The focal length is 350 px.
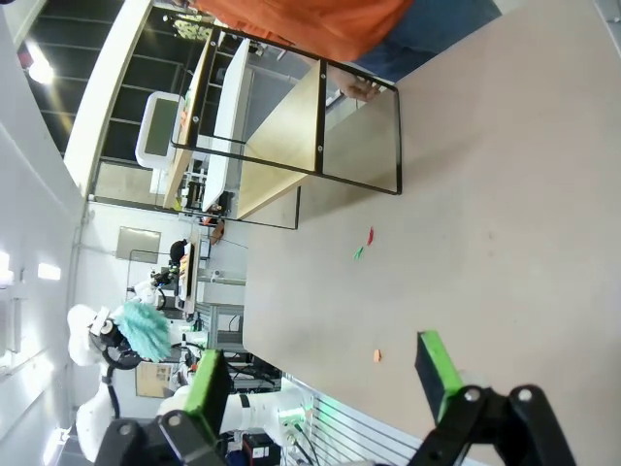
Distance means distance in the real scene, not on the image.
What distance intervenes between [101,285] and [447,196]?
568.8cm

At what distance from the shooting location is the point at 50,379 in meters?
3.40

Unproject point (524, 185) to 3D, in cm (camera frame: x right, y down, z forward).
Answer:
(25.0, -6.3, 35.5)

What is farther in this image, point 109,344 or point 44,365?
point 44,365

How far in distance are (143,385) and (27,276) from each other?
68.84 inches

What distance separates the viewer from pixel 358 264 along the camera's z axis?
2.099 feet

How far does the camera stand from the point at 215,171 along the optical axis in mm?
2210

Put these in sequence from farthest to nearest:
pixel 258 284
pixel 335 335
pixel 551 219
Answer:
pixel 258 284, pixel 335 335, pixel 551 219

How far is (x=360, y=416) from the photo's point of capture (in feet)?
2.54

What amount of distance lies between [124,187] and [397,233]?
5.62 metres

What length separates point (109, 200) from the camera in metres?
4.97

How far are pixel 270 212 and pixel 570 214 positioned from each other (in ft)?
2.93

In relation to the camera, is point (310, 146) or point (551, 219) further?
point (310, 146)

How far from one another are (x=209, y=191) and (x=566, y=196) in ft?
7.16

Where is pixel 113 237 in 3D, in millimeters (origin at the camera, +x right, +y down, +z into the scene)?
(-3175, -41, 4997)

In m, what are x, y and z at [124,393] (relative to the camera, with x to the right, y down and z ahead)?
(-2.770, 2.282, 4.338)

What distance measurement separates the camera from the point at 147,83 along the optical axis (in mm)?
4885

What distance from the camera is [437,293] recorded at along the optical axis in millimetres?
462

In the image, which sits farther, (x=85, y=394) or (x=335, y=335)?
(x=85, y=394)

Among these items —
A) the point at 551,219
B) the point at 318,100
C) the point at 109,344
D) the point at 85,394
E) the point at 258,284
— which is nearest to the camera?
the point at 551,219

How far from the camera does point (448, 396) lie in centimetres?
10.4

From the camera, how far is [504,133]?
384mm

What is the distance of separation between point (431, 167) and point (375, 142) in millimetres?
169
